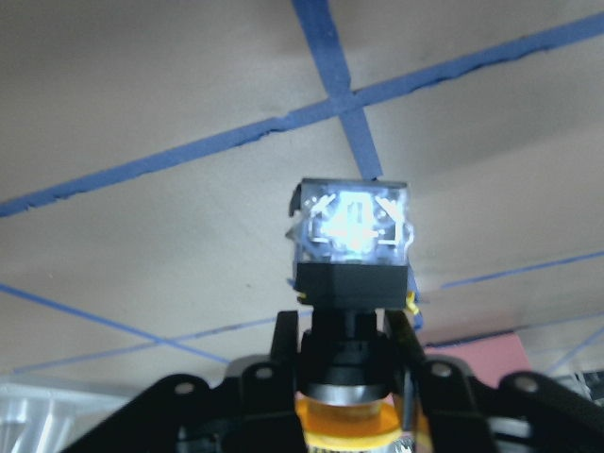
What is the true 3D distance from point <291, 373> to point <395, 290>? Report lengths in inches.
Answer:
1.5 inches
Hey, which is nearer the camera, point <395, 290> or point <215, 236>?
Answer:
Point <395, 290>
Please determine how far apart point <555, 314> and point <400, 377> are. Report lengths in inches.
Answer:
15.9 inches
